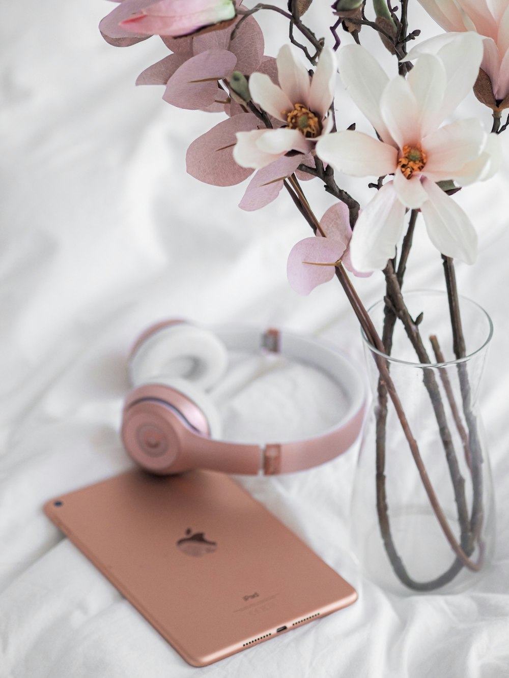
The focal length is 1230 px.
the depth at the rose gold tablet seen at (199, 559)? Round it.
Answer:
90 centimetres
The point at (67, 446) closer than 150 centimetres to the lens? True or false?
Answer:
true
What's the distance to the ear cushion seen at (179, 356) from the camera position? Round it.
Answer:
107 centimetres
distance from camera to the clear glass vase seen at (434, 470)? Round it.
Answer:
82 centimetres
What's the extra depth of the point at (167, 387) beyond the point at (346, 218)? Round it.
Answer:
25 centimetres
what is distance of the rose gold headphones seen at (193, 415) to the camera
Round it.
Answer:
96 centimetres
